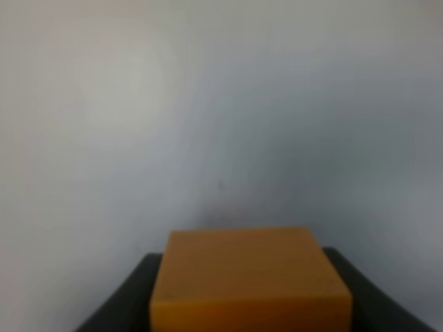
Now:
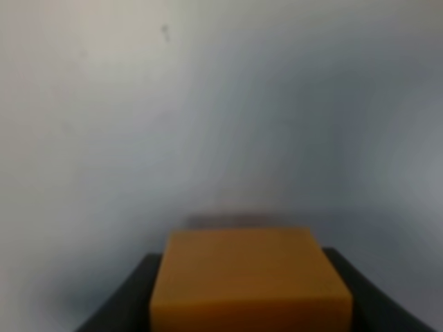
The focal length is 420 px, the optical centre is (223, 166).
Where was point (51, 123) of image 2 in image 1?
[121, 241]
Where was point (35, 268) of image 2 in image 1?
out of view
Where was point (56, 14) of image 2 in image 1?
[138, 163]
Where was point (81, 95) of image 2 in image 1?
[147, 221]
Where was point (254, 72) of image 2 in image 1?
[279, 211]
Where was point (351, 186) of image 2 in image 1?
hidden
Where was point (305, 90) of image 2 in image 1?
[317, 226]
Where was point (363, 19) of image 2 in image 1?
[362, 177]
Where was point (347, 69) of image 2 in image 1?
[349, 212]
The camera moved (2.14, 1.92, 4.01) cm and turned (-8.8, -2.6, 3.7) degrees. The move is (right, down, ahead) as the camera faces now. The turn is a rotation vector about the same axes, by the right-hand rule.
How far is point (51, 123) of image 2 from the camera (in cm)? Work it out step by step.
Match in image 1: (121, 241)
Lens distortion: small
Corrected for the turn = (121, 241) rotated by (8.8, 2.6, -3.7) degrees = (145, 181)
Shift in x = 145 - 51 = 94 px
Pixels from centre = 145 - 223 = -78 px
Depth = (focal length * move right - pixels from centre * move ahead) / shift = (420 * 2.14 - (-78) * 4.01) / 94 = (898.8 - (-312.78)) / 94 = 1211.58 / 94 = 12.9 cm
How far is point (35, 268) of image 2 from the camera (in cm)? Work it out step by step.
Match in image 1: out of view, so can't triangulate
Depth ≈ 14.2 cm
